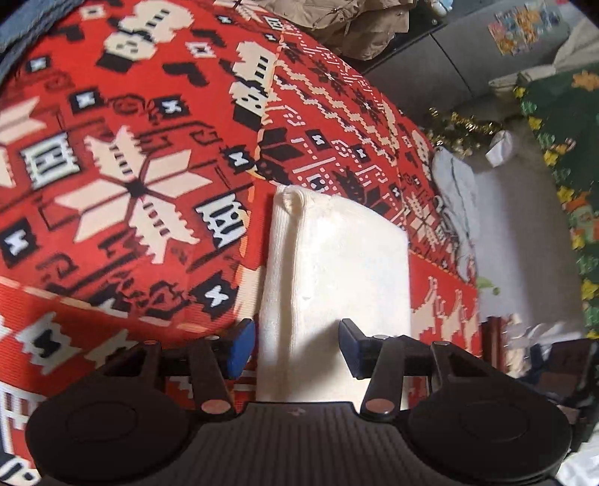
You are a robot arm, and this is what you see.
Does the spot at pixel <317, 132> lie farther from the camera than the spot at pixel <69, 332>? yes
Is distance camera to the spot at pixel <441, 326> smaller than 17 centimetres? no
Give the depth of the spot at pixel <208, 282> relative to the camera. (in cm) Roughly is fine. 17 centimetres
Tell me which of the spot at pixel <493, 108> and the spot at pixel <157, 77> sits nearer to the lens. the spot at pixel <157, 77>
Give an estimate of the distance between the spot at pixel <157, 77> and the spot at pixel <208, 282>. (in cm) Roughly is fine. 17 centimetres
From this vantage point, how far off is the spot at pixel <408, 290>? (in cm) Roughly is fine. 23 centimetres
